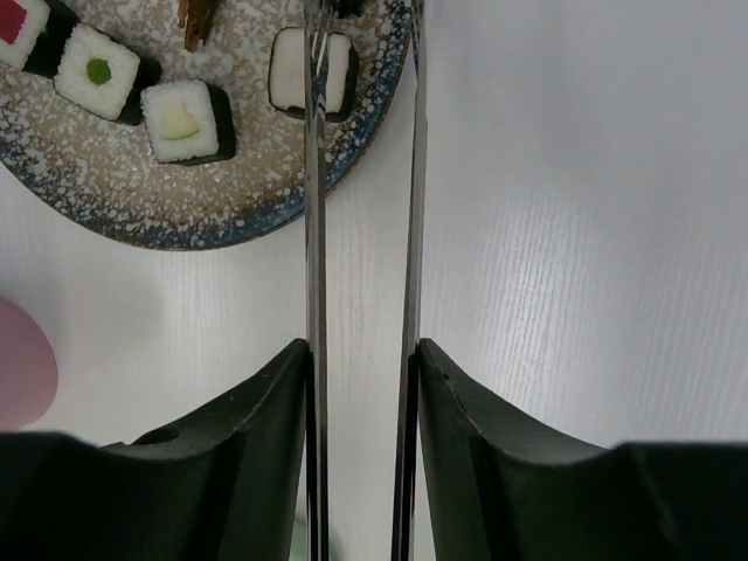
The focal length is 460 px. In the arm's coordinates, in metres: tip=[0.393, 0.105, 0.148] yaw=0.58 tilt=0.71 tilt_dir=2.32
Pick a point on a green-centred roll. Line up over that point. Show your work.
Green-centred roll: at (99, 73)
Going straight down, the gripper lands at: (395, 281)
Error right in the image ≈ -0.158 m
Error up in the image ≈ 0.113 m
Image right, in the arm's axes = (cos(yaw), sin(yaw)) = (cos(0.58), sin(0.58)) = (0.836, 0.548)
Image up, in the arm's axes = (-sin(yaw), cos(yaw)) = (-0.548, 0.836)
Move = error right × image right + error up × image up = -0.158 × (0.836, 0.548) + 0.113 × (-0.548, 0.836) = (-0.194, 0.008) m
Target = tip + move = (0.393, 0.105) + (-0.194, 0.008) = (0.199, 0.113) m
Length of the move = √((-0.194)² + 0.008²) = 0.194 m
Lined up before moving (within 0.02 m)? 0.194 ≥ 0.02, so no
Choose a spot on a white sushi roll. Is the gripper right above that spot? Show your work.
White sushi roll: at (290, 73)
Going straight down, the gripper lands at: (395, 281)
Error right in the image ≈ -0.052 m
Error up in the image ≈ 0.109 m
Image right, in the arm's axes = (cos(yaw), sin(yaw)) = (cos(0.58), sin(0.58)) = (0.836, 0.548)
Image up, in the arm's axes = (-sin(yaw), cos(yaw)) = (-0.548, 0.836)
Move = error right × image right + error up × image up = -0.052 × (0.836, 0.548) + 0.109 × (-0.548, 0.836) = (-0.103, 0.063) m
Target = tip + move = (0.393, 0.105) + (-0.103, 0.063) = (0.290, 0.168) m
Length of the move = √((-0.103)² + 0.063²) = 0.121 m
Lined up (within 0.02 m)? 0.121 ≥ 0.02, so no
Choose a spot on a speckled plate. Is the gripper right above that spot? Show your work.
Speckled plate: at (142, 199)
Going straight down, the gripper lands at: (395, 281)
Error right in the image ≈ -0.155 m
Error up in the image ≈ 0.046 m
Image right, in the arm's axes = (cos(yaw), sin(yaw)) = (cos(0.58), sin(0.58)) = (0.836, 0.548)
Image up, in the arm's axes = (-sin(yaw), cos(yaw)) = (-0.548, 0.836)
Move = error right × image right + error up × image up = -0.155 × (0.836, 0.548) + 0.046 × (-0.548, 0.836) = (-0.155, -0.046) m
Target = tip + move = (0.393, 0.105) + (-0.155, -0.046) = (0.238, 0.059) m
Length of the move = √((-0.155)² + (-0.046)²) = 0.162 m
Lined up (within 0.02 m)? 0.162 ≥ 0.02, so no
